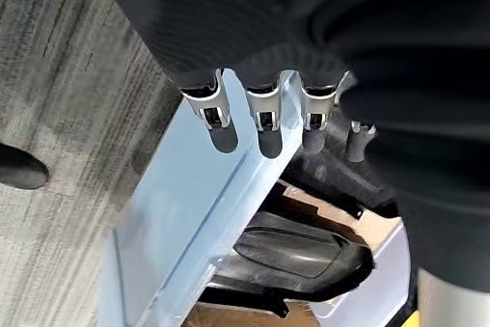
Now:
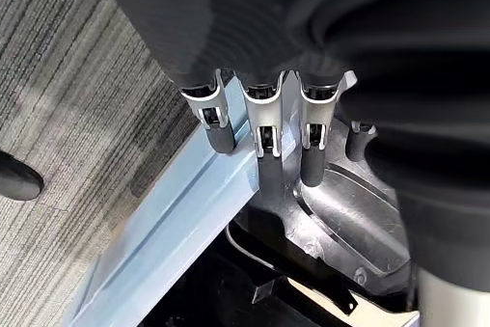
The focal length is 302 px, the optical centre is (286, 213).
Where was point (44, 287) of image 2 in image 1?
[65, 274]
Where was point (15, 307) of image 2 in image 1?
[41, 296]
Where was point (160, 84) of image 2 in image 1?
[142, 60]
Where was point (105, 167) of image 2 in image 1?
[103, 149]
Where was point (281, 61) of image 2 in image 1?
on the gripper
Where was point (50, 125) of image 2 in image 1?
[45, 113]
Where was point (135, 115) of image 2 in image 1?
[123, 94]
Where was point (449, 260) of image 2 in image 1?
on the gripper
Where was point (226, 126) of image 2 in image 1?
on the gripper
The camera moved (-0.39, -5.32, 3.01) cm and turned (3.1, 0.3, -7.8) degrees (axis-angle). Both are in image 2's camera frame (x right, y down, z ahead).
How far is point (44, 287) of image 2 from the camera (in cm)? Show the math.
Match in image 1: (65, 274)
Lens distortion: small
Without the rotation = (65, 274) rotated by (-3.1, -0.3, 7.8) degrees = (53, 260)
Shift in y = 260 - 287 = -27 px
Pixels from centre = 260 - 213 = 47 px
Depth = (focal length * move down - pixels from centre * move ahead) / shift = (302 * (-5.32) - 47 * 3.01) / (-27) = (-1606.64 - 141.47) / (-27) = -1748.11 / (-27) = 64.7 cm
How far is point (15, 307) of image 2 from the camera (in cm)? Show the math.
Match in image 1: (41, 296)
Lens distortion: small
Without the rotation = (41, 296) rotated by (-3.1, -0.3, 7.8) degrees = (25, 279)
Shift in y = 279 - 307 = -28 px
Pixels from centre = 279 - 213 = 66 px
Depth = (focal length * move down - pixels from centre * move ahead) / shift = (302 * (-5.32) - 66 * 3.01) / (-28) = (-1606.64 - 198.66) / (-28) = -1805.3 / (-28) = 64.5 cm
